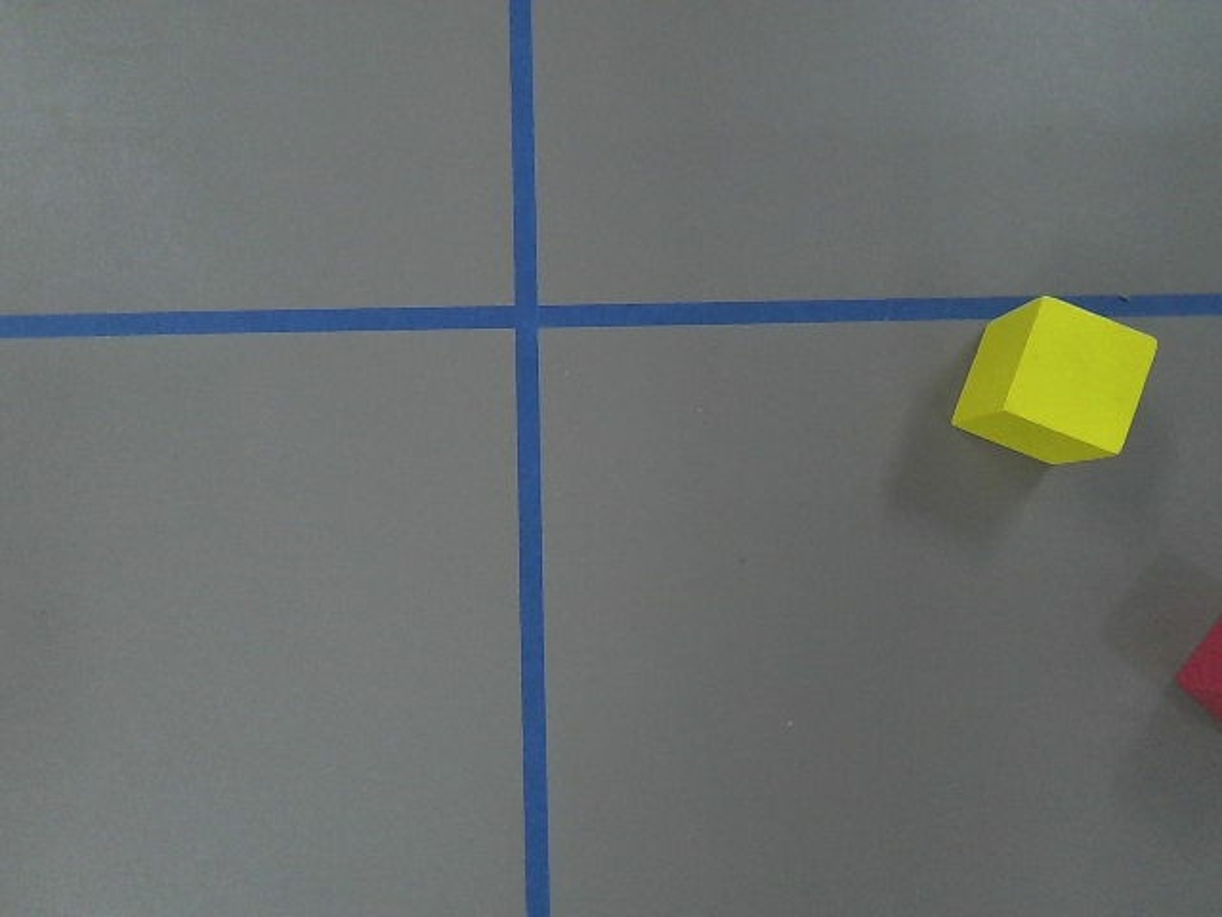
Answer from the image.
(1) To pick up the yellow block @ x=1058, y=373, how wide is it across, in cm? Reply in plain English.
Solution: The yellow block @ x=1058, y=373 has a width of 6.4 cm.
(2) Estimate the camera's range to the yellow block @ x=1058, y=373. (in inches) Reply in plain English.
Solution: Along the camera's viewing axis, the yellow block @ x=1058, y=373 is 13.5 in out.
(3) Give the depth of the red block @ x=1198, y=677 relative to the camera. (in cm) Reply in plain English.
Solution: From where the picture was taken, the red block @ x=1198, y=677 is about 37.5 cm away.
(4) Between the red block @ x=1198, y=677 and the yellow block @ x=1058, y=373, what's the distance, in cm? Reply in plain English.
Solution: Measured point to point, the red block @ x=1198, y=677 and the yellow block @ x=1058, y=373 are 15.1 cm apart.
